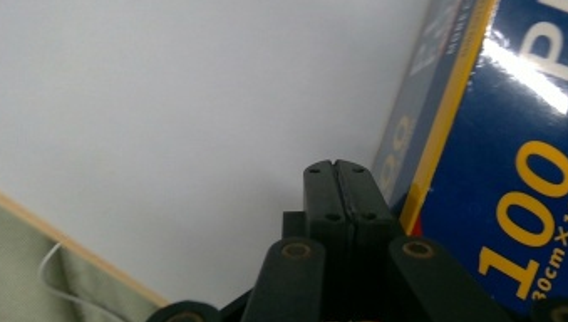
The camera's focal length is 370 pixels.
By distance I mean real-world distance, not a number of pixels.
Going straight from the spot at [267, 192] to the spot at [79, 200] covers 11 centimetres.
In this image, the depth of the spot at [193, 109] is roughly 21 centimetres.
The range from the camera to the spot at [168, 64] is 21 centimetres.
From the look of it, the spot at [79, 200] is 22 centimetres from the camera.
